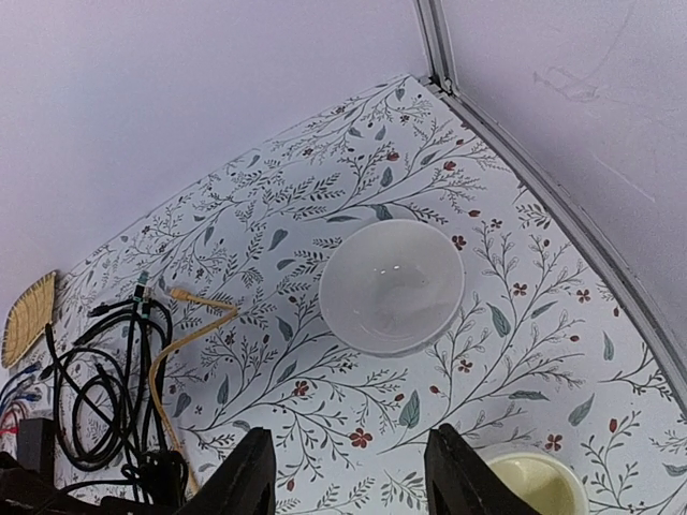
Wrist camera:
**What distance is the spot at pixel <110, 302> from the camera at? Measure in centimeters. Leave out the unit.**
49.1

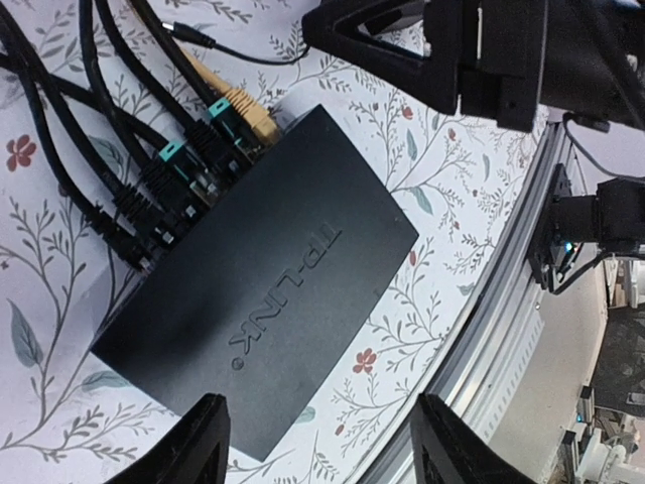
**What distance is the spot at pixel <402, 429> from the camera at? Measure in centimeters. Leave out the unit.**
23.5

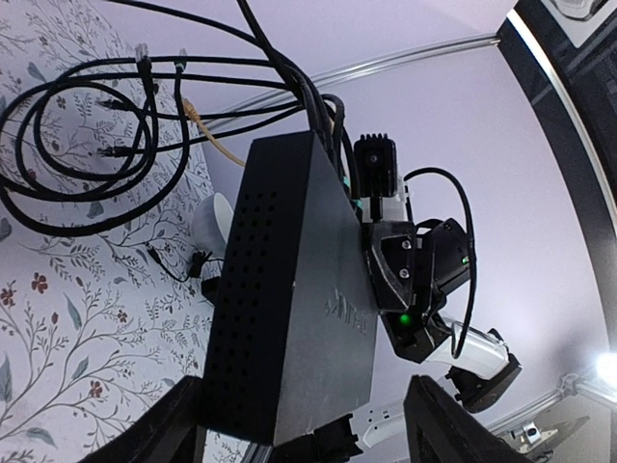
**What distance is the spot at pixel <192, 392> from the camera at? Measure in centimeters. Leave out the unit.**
8.2

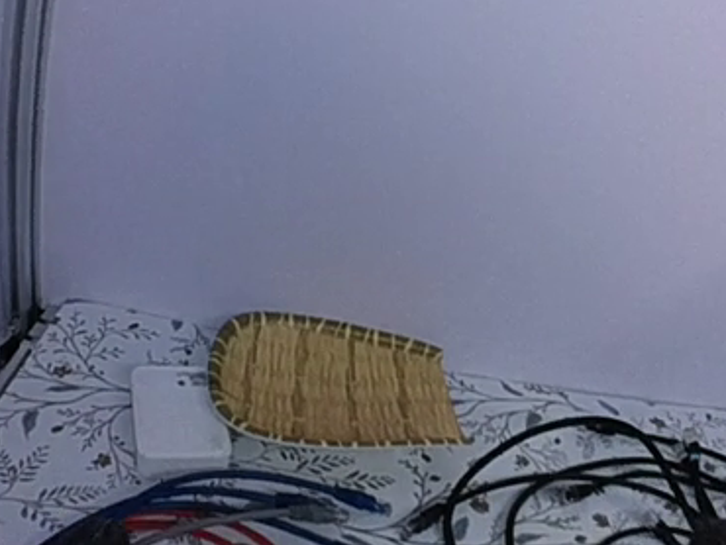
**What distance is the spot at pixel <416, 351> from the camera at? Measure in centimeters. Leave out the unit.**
62.0

